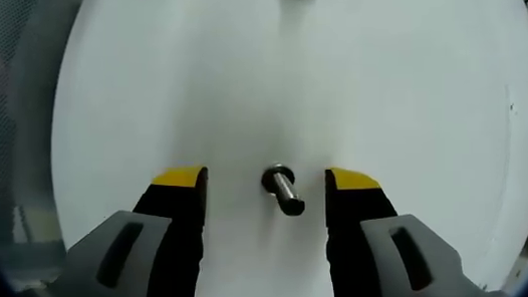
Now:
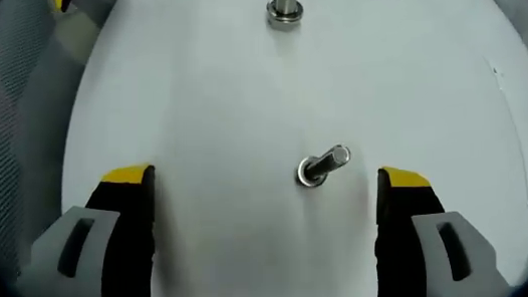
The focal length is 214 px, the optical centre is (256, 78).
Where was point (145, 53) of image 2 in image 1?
[137, 3]
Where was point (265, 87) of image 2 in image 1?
[256, 65]
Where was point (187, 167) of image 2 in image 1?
[161, 138]
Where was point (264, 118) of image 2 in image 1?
[246, 102]
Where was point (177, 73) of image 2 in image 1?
[165, 32]
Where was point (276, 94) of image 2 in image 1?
[266, 76]
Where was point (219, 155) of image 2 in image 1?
[192, 132]
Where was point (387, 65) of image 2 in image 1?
[404, 68]
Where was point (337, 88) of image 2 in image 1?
[338, 84]
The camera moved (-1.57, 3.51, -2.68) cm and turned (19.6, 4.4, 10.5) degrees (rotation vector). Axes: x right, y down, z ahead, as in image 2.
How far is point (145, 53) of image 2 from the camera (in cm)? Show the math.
Match in image 1: (137, 3)
Lens distortion: too large to triangulate
Depth by eye ≈ 19.2 cm
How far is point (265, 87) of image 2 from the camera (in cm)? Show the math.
Match in image 1: (256, 65)
Lens distortion: small
Corrected for the turn = (256, 65) rotated by (-19.6, -4.4, -10.5) degrees = (244, 141)
Shift in y = 141 - 87 = 54 px
Pixels from centre = 141 - 78 = 63 px
Depth = (focal length · move down - pixels from centre · move ahead) / shift = (214 · 3.51 - 63 · (-2.68)) / 54 = (751.14 - (-168.84)) / 54 = 919.98 / 54 = 17.0 cm
